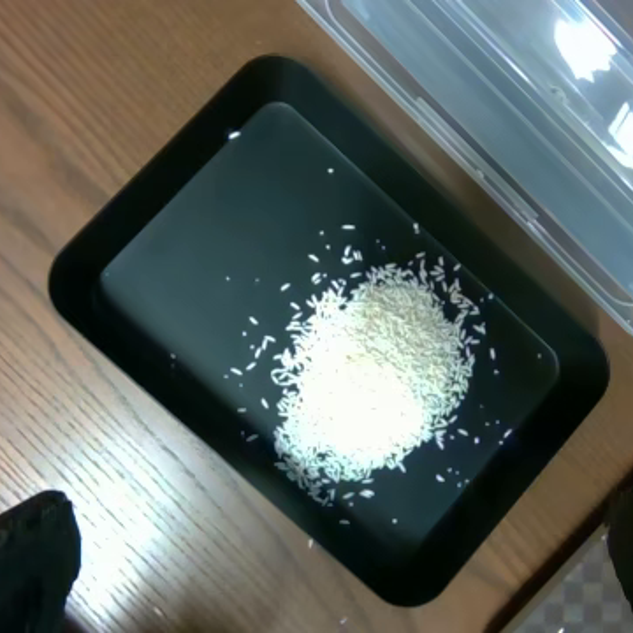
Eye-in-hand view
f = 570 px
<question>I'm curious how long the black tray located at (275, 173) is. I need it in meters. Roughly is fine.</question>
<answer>0.29 meters</answer>
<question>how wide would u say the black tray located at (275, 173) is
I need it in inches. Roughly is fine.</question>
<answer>8 inches</answer>
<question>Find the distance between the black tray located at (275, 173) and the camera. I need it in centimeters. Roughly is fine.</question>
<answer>35 centimeters</answer>
